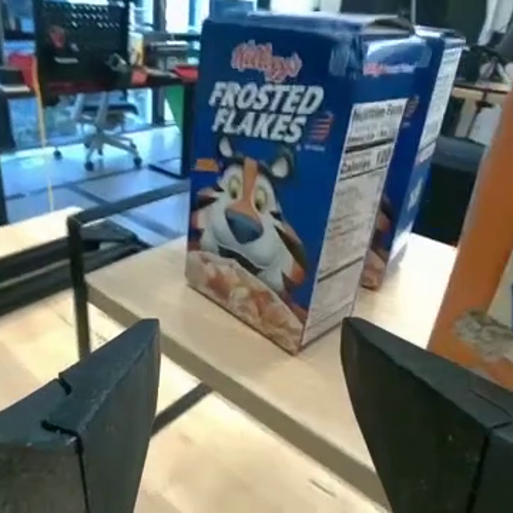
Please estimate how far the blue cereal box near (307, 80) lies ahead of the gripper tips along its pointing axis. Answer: 2.7 in
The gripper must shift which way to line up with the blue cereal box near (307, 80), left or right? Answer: right
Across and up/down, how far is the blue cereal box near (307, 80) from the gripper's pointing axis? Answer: right 0.8 in / up 2.2 in
